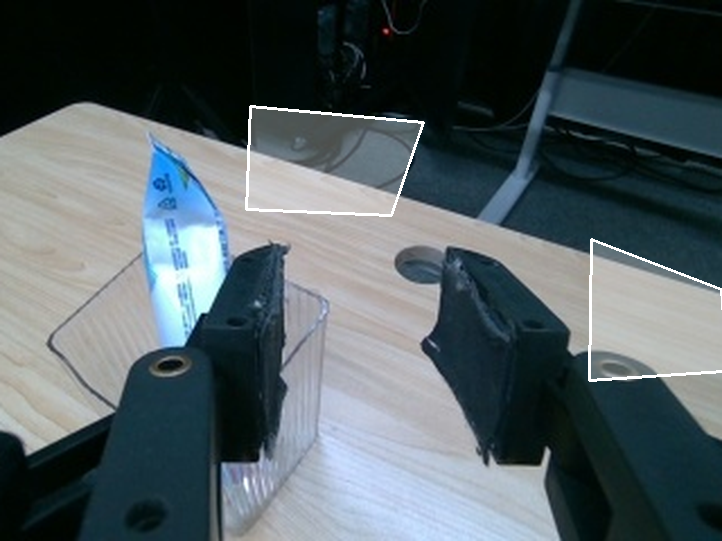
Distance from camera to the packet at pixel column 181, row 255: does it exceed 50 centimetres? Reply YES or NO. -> NO
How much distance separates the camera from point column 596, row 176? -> 173.2 centimetres
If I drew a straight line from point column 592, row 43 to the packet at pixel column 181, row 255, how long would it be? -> 154.3 centimetres
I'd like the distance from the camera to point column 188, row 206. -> 23.6 centimetres
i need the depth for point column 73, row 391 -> 32.2 centimetres
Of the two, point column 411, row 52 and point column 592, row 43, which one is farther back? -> point column 411, row 52
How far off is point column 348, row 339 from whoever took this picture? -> 36.5 centimetres
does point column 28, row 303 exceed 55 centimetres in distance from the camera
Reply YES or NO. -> NO
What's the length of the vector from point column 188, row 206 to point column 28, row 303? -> 24.1 centimetres
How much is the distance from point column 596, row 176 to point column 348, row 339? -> 163.1 centimetres
